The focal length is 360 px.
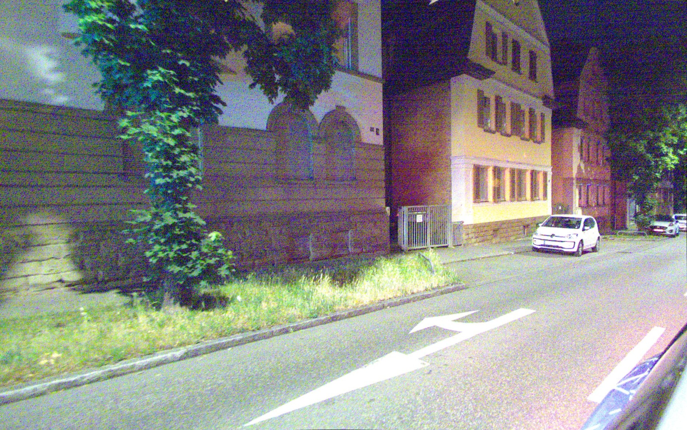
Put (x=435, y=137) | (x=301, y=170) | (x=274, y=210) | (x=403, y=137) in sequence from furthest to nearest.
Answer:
(x=403, y=137) → (x=435, y=137) → (x=301, y=170) → (x=274, y=210)

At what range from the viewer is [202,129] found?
7502 millimetres

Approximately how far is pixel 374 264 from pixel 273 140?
12.3ft

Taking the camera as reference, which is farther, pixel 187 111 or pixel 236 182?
pixel 236 182

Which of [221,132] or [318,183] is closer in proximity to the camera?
[221,132]

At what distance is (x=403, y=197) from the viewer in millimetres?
16812

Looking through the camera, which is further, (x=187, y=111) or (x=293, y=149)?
(x=293, y=149)

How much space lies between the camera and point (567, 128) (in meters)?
23.0

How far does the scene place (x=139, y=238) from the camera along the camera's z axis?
14.7 feet

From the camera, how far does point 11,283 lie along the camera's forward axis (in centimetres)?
557

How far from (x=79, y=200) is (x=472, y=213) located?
13048 mm

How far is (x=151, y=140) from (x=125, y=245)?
3.06 meters

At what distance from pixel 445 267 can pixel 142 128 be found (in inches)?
263

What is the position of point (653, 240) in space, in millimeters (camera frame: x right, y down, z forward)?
(17916, 1614, 20202)

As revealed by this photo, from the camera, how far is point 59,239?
5.93 meters

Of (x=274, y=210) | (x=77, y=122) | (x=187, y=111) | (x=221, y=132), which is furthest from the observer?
(x=274, y=210)

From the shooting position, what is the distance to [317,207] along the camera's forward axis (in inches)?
374

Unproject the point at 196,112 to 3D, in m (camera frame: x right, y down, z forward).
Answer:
(-1.87, -1.24, 4.66)

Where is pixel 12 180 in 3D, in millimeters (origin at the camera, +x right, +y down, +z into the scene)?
(-5158, -459, 5607)

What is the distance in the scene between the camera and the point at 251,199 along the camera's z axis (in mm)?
8252

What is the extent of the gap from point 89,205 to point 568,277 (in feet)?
33.8

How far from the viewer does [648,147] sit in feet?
69.3

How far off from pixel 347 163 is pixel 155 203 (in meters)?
6.57
